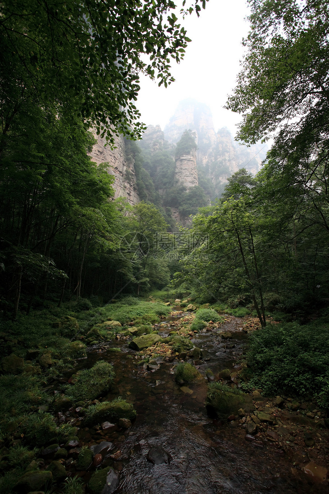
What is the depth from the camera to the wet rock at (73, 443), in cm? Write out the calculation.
Edge pixels: (65, 447), (78, 439)
Physical size across the line of sight ≈ 29.4 cm
Size in pixels = √((78 − 65)² + (447 − 439)²) = 15 px
Focal length ≈ 180 px
Distance = focal length × physical size / size in pixels = 180 × 29.4 / 15 = 352.8 cm
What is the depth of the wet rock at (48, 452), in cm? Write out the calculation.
Edge pixels: (40, 456), (59, 447)
Physical size across the line of sight ≈ 35.7 cm
Size in pixels = √((59 − 40)² + (456 − 447)²) = 21 px
Distance = focal length × physical size / size in pixels = 180 × 35.7 / 21 = 306.0 cm
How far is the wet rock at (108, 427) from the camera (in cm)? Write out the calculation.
Edge pixels: (101, 427), (118, 427)
Physical size across the line of sight ≈ 36.7 cm
Size in pixels = 118 − 101 = 17 px
Distance = focal length × physical size / size in pixels = 180 × 36.7 / 17 = 388.6 cm
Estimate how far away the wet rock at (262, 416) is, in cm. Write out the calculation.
Edge pixels: (255, 415), (272, 418)
Physical size across the line of sight ≈ 35.3 cm
Size in pixels = √((272 − 255)² + (418 − 415)²) = 17 px
Distance = focal length × physical size / size in pixels = 180 × 35.3 / 17 = 373.8 cm
